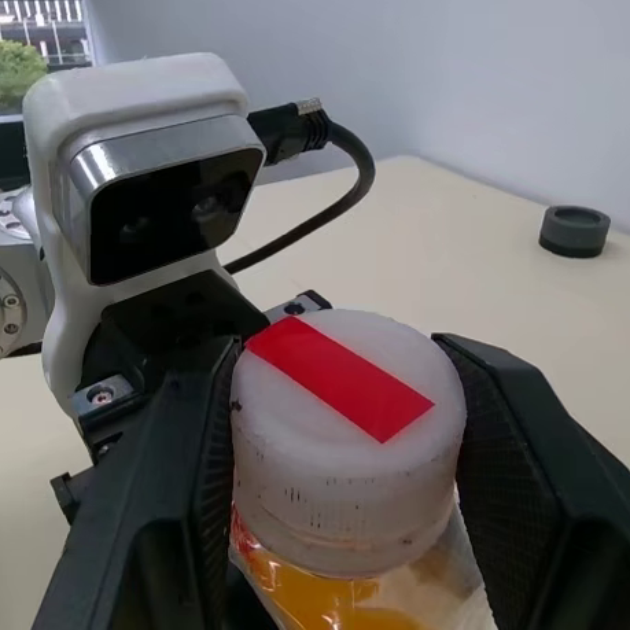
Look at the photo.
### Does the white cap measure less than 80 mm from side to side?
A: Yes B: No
A

